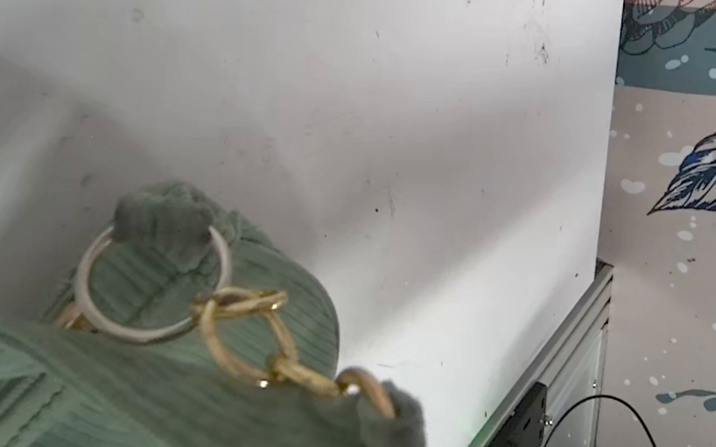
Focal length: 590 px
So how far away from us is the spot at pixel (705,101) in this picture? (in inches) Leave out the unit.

23.5

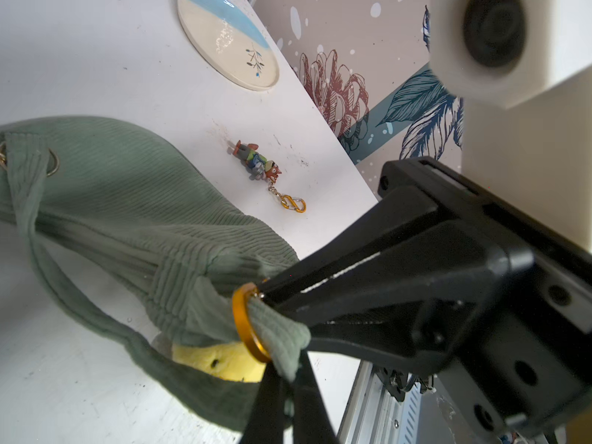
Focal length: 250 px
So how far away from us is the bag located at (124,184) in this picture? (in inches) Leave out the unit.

9.2

